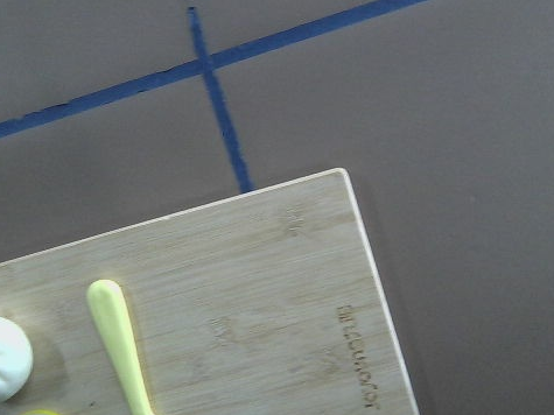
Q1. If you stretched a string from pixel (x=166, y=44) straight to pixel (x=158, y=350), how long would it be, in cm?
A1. 20.3

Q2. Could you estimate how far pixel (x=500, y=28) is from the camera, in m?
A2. 0.352

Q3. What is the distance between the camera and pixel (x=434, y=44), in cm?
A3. 35.4

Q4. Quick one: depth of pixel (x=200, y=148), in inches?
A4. 14.3

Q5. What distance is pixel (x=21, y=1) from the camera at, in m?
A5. 0.365

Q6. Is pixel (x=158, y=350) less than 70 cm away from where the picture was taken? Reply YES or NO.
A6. YES

